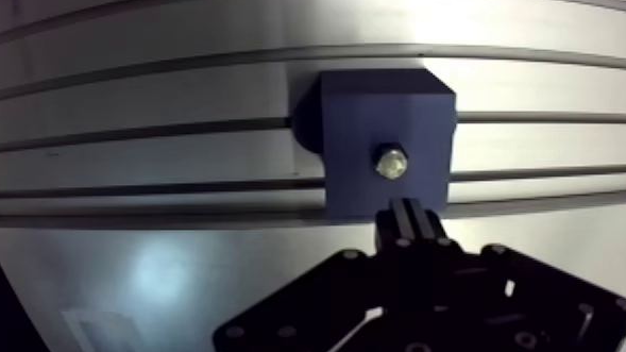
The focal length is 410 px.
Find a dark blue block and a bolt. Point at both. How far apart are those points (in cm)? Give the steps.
Dark blue block: pixel (388, 106), depth ≈ 21.7 cm
Bolt: pixel (390, 156), depth ≈ 22.1 cm
Offset across the image ≈ 2.7 cm
Depth offset = 22.1 - 21.7 = 0.4 cm
Distance = √(offset across the image² + depth offset²) = √(2.7² + 0.4²) = 2.7 cm
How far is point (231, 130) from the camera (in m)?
0.296
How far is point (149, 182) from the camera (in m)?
0.311
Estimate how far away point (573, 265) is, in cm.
34.8
